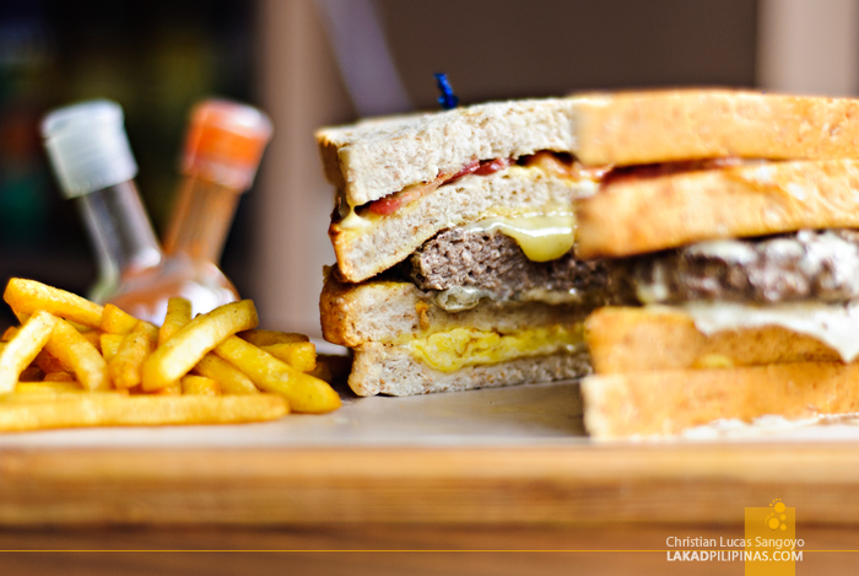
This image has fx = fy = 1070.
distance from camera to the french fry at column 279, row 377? From the viewpoint of this photo, the french fry at column 279, row 377 is 35.6 centimeters away.
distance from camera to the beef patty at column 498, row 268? From the viewpoint of this photo, the beef patty at column 498, row 268 is 40.5 centimeters away.
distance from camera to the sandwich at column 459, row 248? From the viewpoint of this photo, the sandwich at column 459, row 248 is 40.0 centimeters away.
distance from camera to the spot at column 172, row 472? From the viewpoint of this photo, the spot at column 172, row 472 is 30.4 centimeters away.
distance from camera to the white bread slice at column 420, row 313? From the viewpoint of this photo, the white bread slice at column 420, row 313 is 40.3 centimeters away.
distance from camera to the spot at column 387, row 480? From the viewpoint of this photo, the spot at column 387, row 480 is 30.2 centimeters away.
